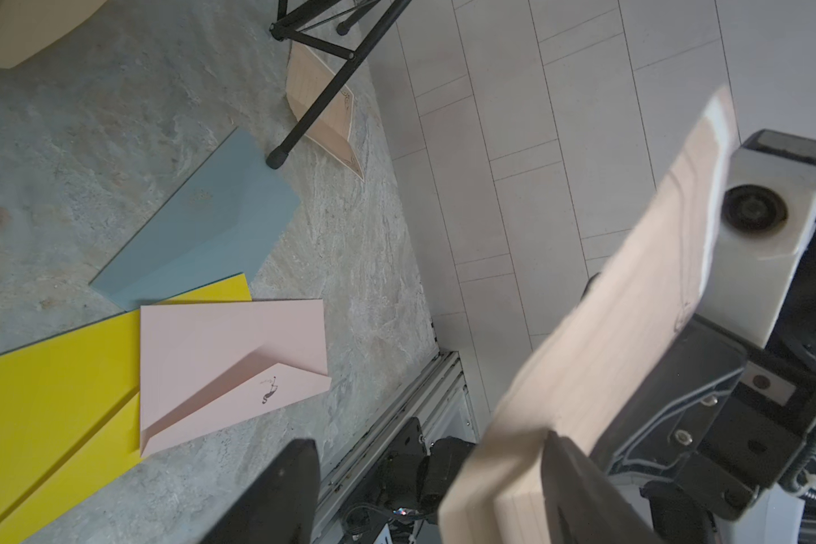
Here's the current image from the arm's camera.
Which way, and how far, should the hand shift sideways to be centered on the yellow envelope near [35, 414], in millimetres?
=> 267 millimetres to the left.
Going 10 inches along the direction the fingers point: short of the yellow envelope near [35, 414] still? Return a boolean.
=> False
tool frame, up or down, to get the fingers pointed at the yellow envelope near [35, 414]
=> Down.
